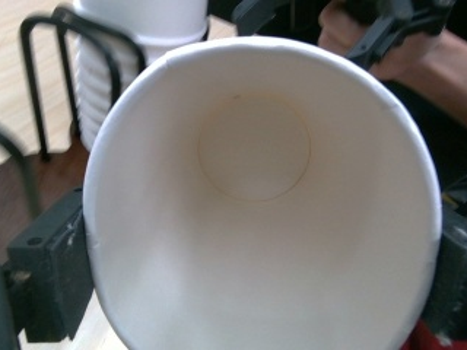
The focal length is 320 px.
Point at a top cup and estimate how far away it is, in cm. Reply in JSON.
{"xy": [158, 21], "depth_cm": 18.6}
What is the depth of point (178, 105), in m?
0.086
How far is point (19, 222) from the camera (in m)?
0.214
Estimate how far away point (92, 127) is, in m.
0.250
